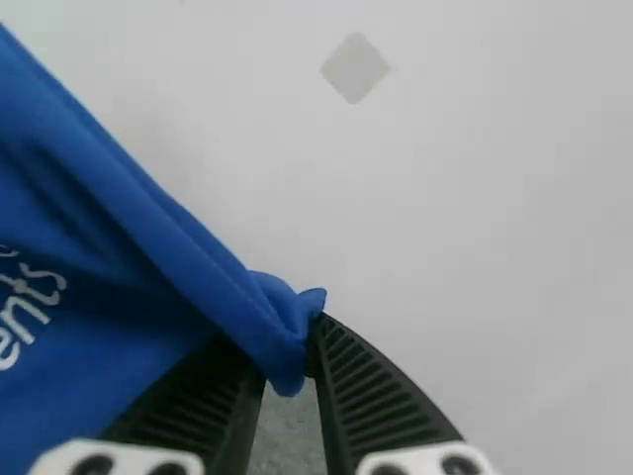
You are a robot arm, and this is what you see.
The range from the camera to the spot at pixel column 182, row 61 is 522 mm.
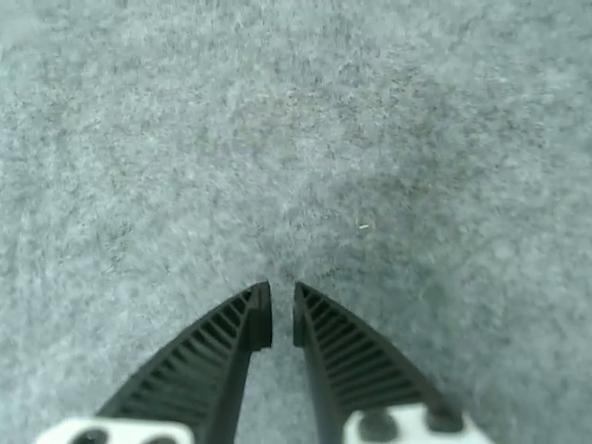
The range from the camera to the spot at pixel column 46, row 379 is 151 mm.
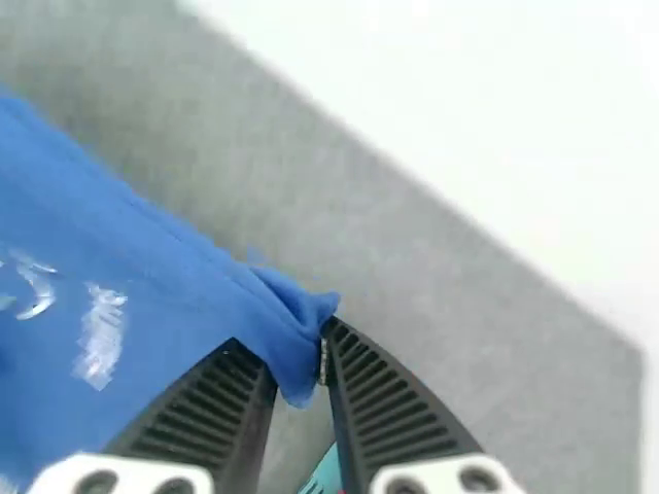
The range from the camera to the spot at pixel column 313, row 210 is 431 mm.
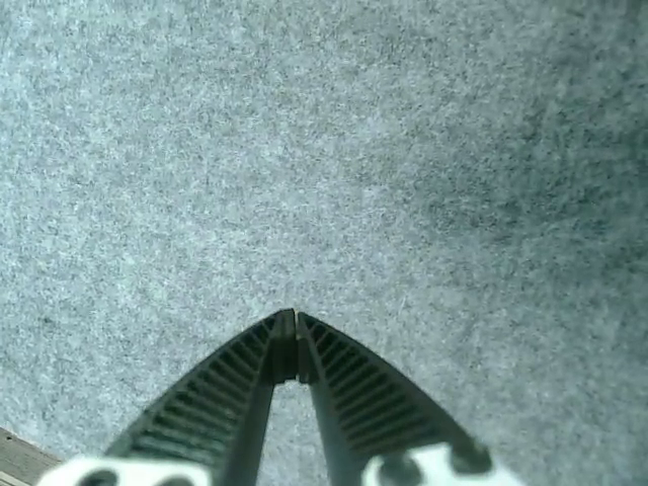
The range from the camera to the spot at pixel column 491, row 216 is 193 mm.
